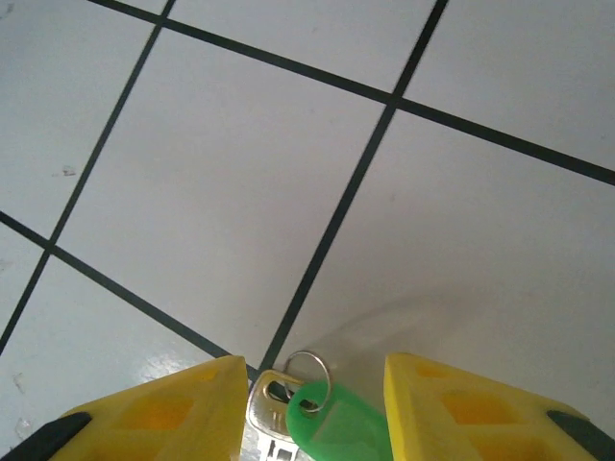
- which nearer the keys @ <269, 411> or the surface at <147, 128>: the keys @ <269, 411>
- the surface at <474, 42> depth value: 4.7 in
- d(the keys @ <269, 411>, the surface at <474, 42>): 5.3 in
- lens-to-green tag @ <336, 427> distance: 4.4 in
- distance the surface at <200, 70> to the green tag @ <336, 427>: 5.2 in
